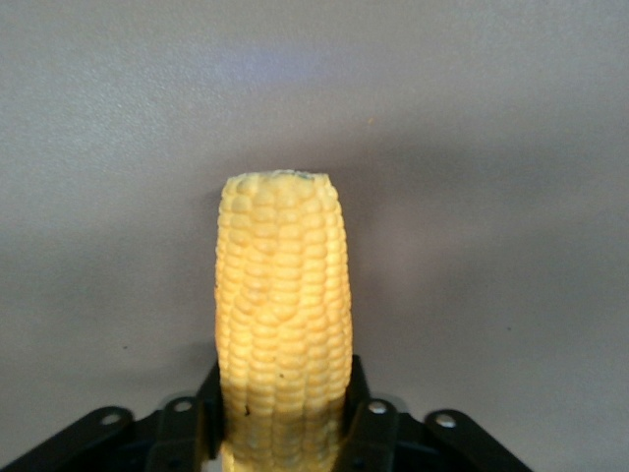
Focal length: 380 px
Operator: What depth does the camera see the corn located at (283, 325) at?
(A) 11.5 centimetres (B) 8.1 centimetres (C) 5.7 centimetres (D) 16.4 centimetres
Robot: A
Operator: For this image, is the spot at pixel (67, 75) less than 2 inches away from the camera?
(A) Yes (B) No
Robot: B
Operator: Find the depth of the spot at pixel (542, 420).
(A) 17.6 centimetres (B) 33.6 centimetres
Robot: A
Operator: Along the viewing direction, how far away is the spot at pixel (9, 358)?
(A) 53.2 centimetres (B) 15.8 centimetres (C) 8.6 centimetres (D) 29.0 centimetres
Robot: B
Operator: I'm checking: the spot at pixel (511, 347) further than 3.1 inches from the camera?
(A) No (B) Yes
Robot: B
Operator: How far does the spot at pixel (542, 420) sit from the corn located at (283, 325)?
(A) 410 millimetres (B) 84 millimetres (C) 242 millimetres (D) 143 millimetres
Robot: D
